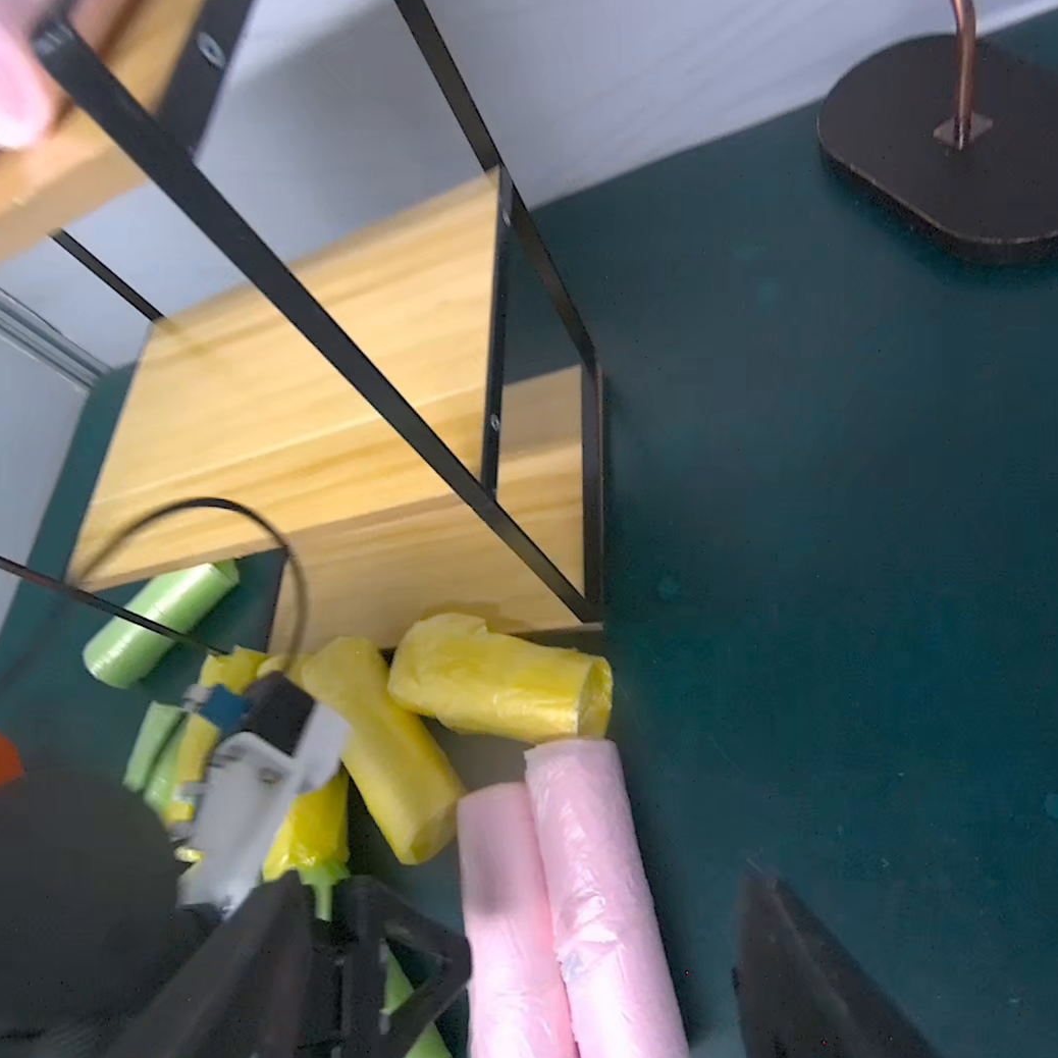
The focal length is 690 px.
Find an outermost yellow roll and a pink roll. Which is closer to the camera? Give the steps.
Outermost yellow roll: pixel (475, 679), depth ≈ 41.1 cm
Pink roll: pixel (631, 1040), depth ≈ 31.0 cm
Compare the depths: 31.0 < 41.1
Closer to the camera: pink roll
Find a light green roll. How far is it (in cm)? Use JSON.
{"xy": [182, 593], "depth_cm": 59.1}
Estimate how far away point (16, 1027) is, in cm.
14.5
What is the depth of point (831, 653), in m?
0.369
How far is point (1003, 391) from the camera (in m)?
0.384
